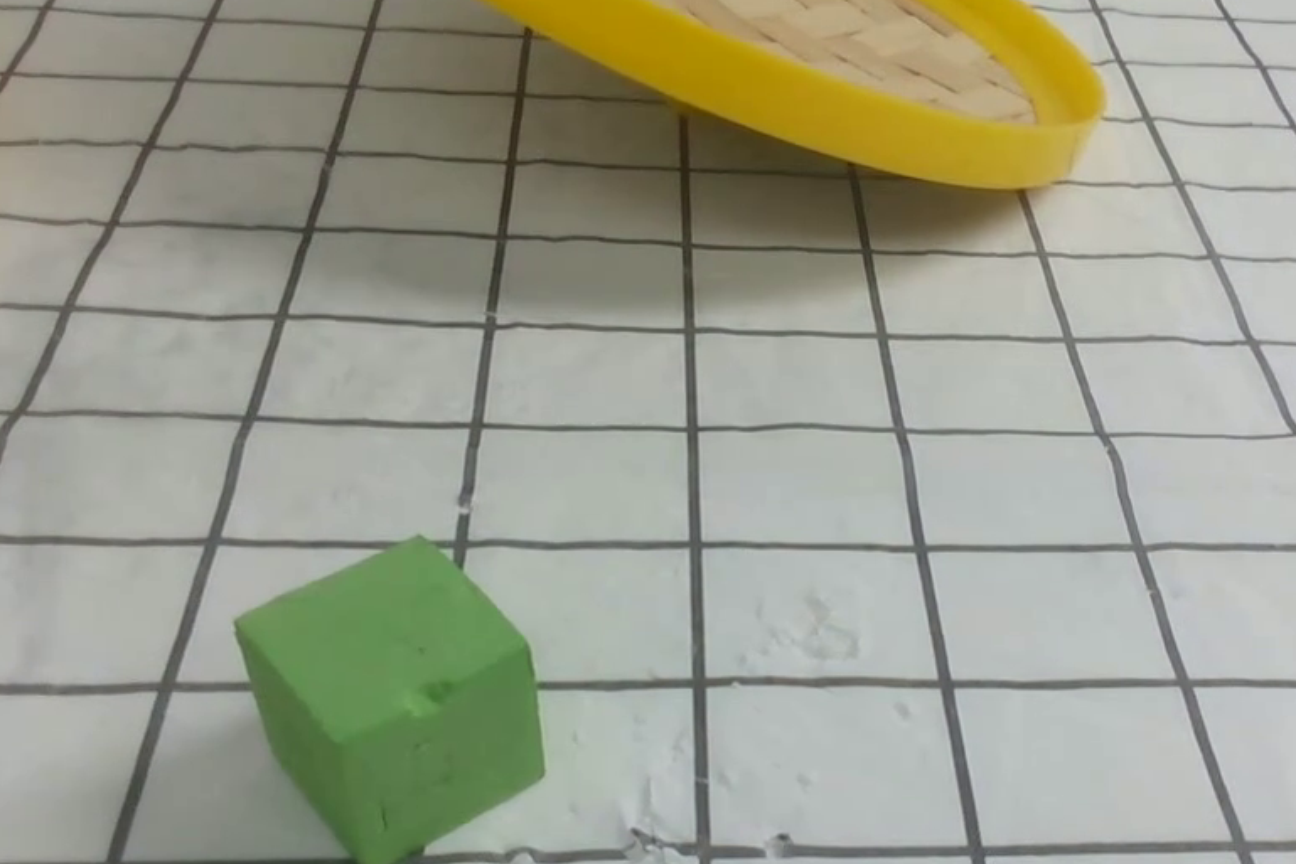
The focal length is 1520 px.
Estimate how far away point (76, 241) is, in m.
0.379
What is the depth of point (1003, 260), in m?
0.404
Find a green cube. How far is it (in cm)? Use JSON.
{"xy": [385, 650], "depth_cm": 24.0}
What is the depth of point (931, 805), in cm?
27.0
